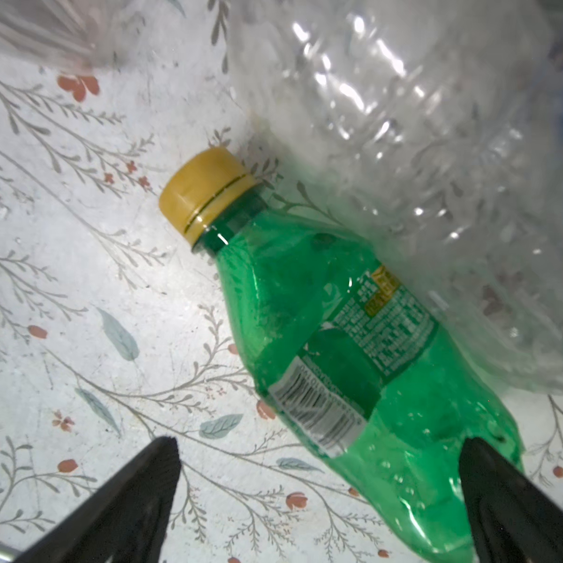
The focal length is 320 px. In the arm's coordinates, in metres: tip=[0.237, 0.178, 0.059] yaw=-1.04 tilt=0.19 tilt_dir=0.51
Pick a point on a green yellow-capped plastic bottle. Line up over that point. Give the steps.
Green yellow-capped plastic bottle: pixel (353, 351)
Spot straight below the gripper: (316, 442)
Offset right in the picture ~ 0.012 m
Offset up in the picture ~ 0.023 m
Picture right, in the arm's axes = (cos(yaw), sin(yaw)) = (cos(-1.04), sin(-1.04)) = (0.506, -0.862)
Picture up, in the arm's axes = (-sin(yaw), cos(yaw)) = (0.862, 0.506)
Move = offset right * picture right + offset up * picture up = 0.012 * (0.506, -0.862) + 0.023 * (0.862, 0.506) = (0.026, 0.001) m
Target = tip + move = (0.237, 0.178) + (0.026, 0.001) = (0.263, 0.179) m
Distance to move = sqrt(0.026**2 + 0.001**2) = 0.026 m
Lined up before moving (within 0.02 m)? 0.026 >= 0.02, so no
